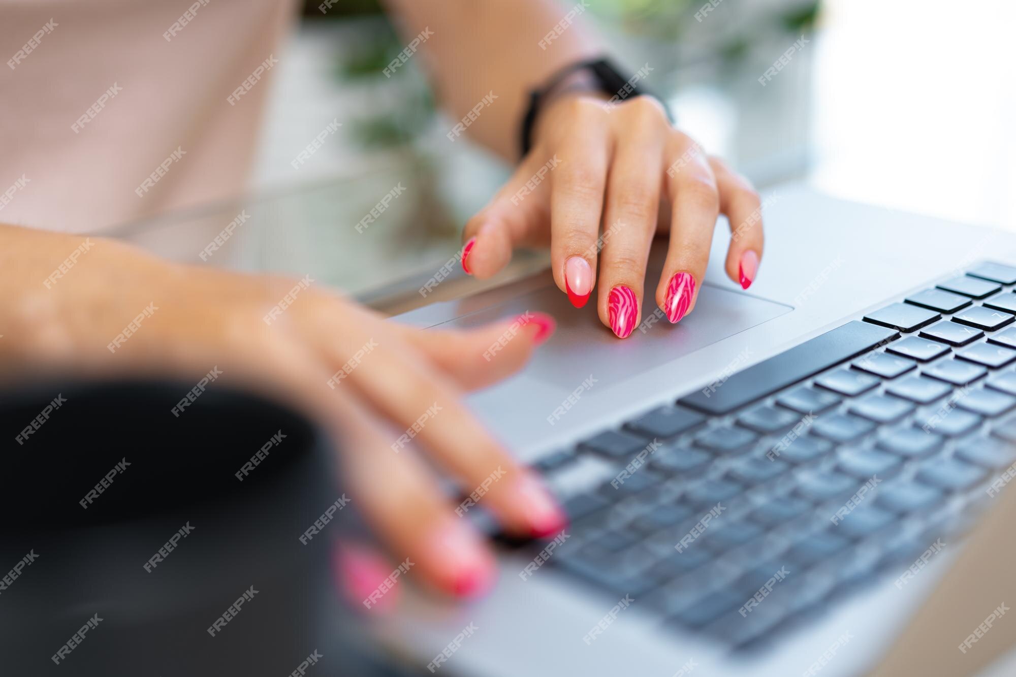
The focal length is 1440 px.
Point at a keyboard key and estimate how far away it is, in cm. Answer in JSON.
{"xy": [791, 366], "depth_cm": 45.1}
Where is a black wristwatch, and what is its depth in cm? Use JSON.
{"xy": [600, 84], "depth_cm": 68.0}
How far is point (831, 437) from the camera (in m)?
0.404
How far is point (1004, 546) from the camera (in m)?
0.339
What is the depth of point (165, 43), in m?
0.714
